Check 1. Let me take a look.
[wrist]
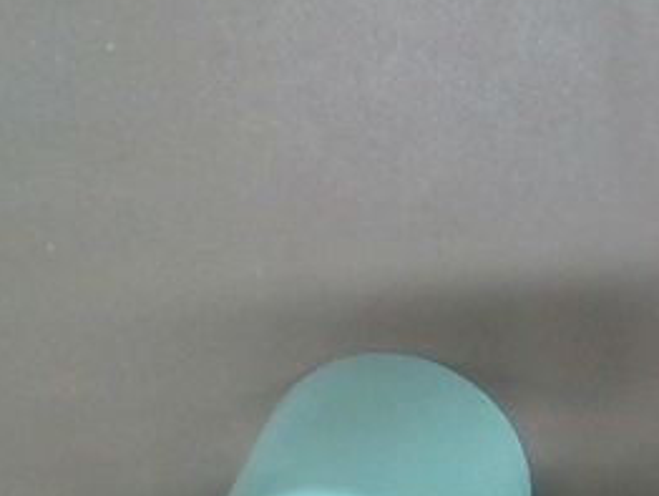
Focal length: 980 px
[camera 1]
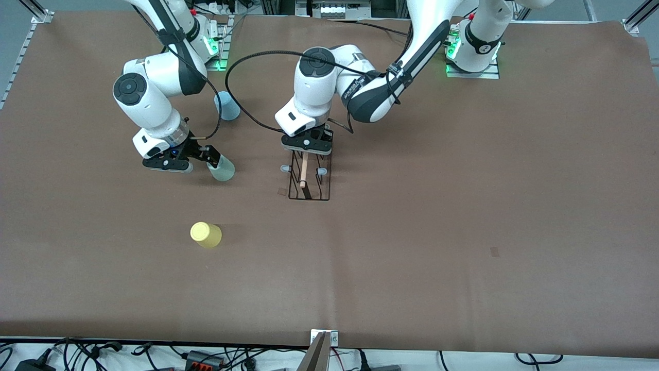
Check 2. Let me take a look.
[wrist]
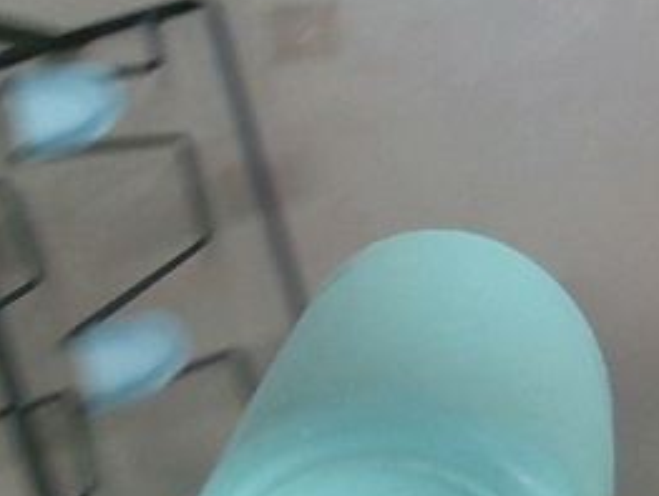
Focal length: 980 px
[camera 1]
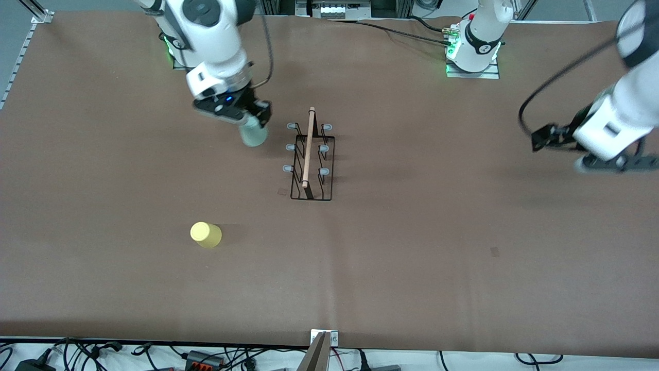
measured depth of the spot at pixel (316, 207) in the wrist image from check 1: 26.3cm
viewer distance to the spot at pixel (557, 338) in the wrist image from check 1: 25.2cm
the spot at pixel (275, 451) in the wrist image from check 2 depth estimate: 12.1cm
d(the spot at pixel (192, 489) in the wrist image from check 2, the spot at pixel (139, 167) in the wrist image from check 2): 13.6cm
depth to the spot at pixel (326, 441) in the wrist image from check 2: 11.9cm
